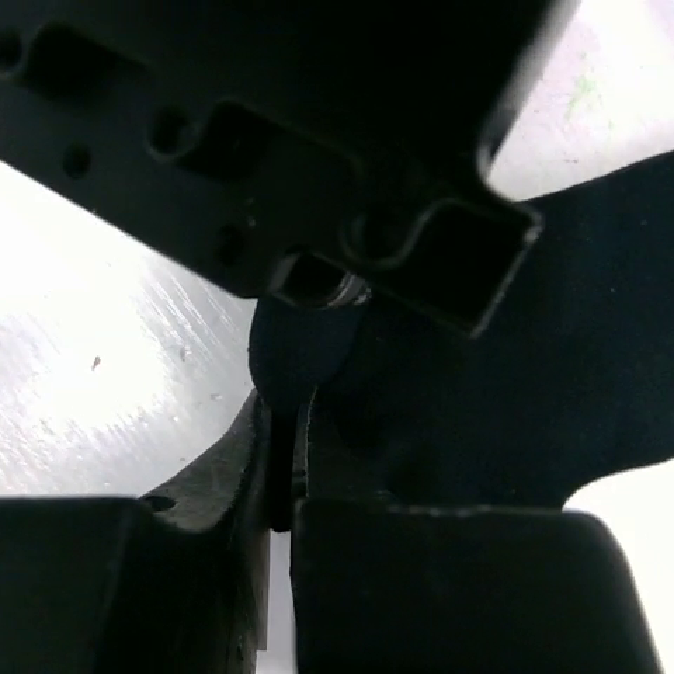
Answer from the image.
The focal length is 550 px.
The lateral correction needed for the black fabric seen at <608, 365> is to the right.
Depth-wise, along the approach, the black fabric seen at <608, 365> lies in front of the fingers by 0.014 m.
